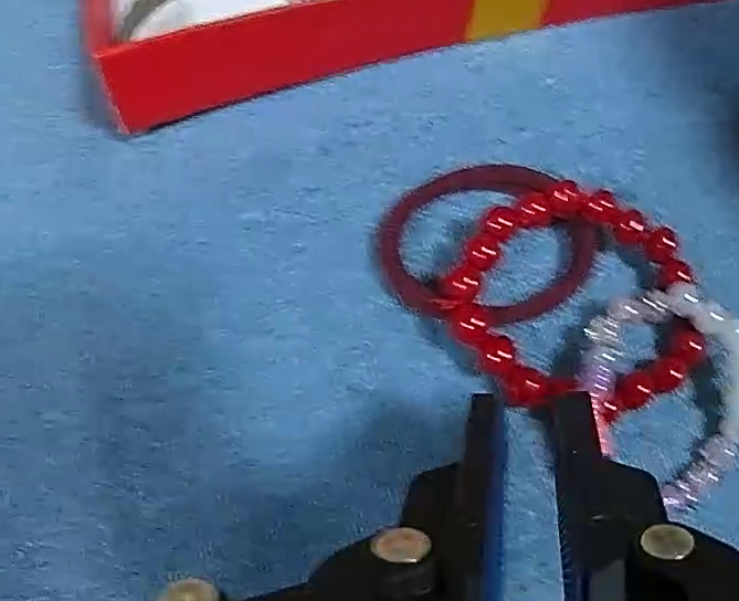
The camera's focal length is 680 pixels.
The Euclidean distance from the red tray at (x=476, y=9) to the spot at pixel (x=111, y=470) measures 16.4 cm.
Comparing the spot at pixel (x=137, y=512) and the red tray at (x=476, y=9), the smaller distance from the camera belongs to the spot at pixel (x=137, y=512).
Between the spot at pixel (x=137, y=512) and the spot at pixel (x=165, y=377), the distance is 3.3 cm.
A string stretched from the spot at pixel (x=38, y=324) to the spot at pixel (x=478, y=104) would measure 13.9 cm.
The camera depth at the spot at pixel (x=38, y=324) is 16.4 cm.
Out of the spot at pixel (x=111, y=470) and the spot at pixel (x=478, y=104), closest to the camera is the spot at pixel (x=111, y=470).
Between the spot at pixel (x=689, y=75) and the spot at pixel (x=165, y=377), the more distant from the lens is the spot at pixel (x=689, y=75).
In this image, the depth of the spot at pixel (x=536, y=203) is roughly 15.9 cm.
